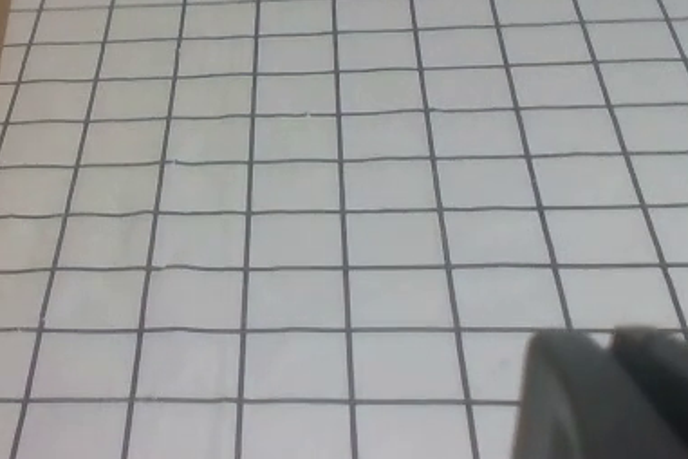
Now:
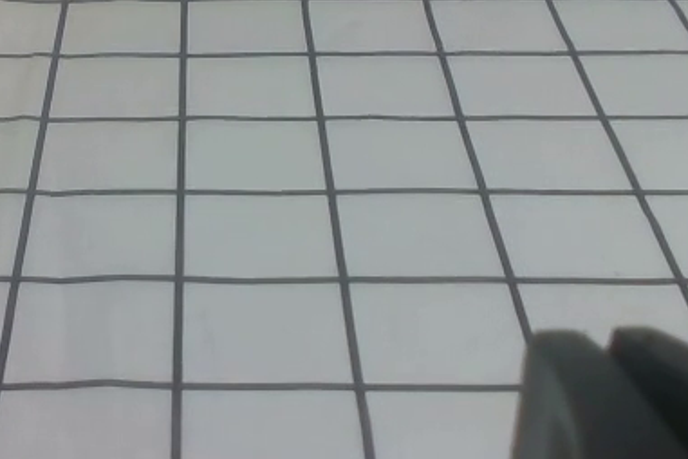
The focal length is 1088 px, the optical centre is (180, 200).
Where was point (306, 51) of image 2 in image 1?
[462, 402]
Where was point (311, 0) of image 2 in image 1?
[464, 335]
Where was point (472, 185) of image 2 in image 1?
out of view
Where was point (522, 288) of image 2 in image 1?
out of view
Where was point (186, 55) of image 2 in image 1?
[355, 405]
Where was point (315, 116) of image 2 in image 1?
out of view
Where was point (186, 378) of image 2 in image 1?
out of view
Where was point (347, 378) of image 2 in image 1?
out of view
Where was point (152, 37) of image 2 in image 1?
[323, 380]
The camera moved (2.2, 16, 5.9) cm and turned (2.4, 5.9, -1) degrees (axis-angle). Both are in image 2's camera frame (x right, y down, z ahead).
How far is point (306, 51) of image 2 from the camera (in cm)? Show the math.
In image 1: (462, 402)
Lens distortion: small
With the camera's turn undone = (462, 402) rotated by (-2.4, -5.9, 1) degrees = (343, 449)
Parallax in y = 449 - 51 = 398 px
Pixels from centre = 449 - 200 = 249 px
Depth = (focal length * move down - pixels from centre * move ahead) / parallax = (1088 * 16 - 249 * 5.9) / 398 = (17408 - 1469.1) / 398 = 15938.9 / 398 = 40.0 cm
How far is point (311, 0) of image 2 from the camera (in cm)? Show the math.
In image 1: (464, 335)
Lens distortion: small
With the camera's turn undone = (464, 335) rotated by (-2.4, -5.9, 1) degrees = (346, 382)
Parallax in y = 382 - 0 = 382 px
Pixels from centre = 382 - 200 = 182 px
Depth = (focal length * move down - pixels from centre * move ahead) / parallax = (1088 * 16 - 182 * 5.9) / 382 = (17408 - 1073.8) / 382 = 16334.2 / 382 = 42.8 cm
